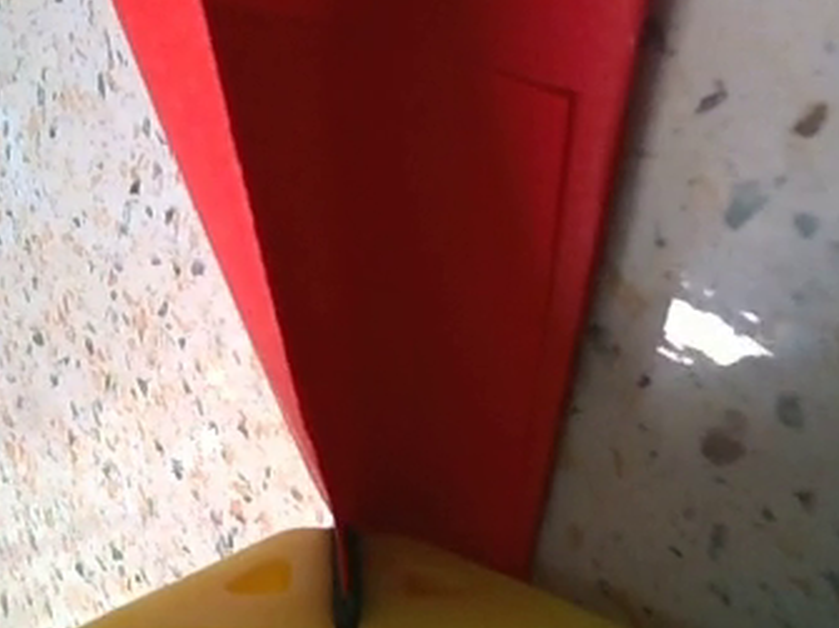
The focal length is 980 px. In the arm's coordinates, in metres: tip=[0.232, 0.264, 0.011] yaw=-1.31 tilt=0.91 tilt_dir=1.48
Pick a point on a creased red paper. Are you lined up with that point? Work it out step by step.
Creased red paper: at (409, 111)
Where the gripper would land if lowered vertically: (396, 563)
Error right in the image ~ 0.008 m
Error up in the image ~ 0.045 m
Image right, in the arm's axes = (cos(yaw), sin(yaw)) = (cos(-1.31), sin(-1.31)) = (0.258, -0.966)
Image up, in the arm's axes = (-sin(yaw), cos(yaw)) = (0.966, 0.258)
Move = error right * image right + error up * image up = 0.008 * (0.258, -0.966) + 0.045 * (0.966, 0.258) = (0.046, 0.004) m
Goal = tip + move = (0.232, 0.264) + (0.046, 0.004) = (0.278, 0.268) m
Distance to move = sqrt(0.046**2 + 0.004**2) = 0.046 m
Lined up (within 0.02 m)? 0.046 >= 0.02, so no
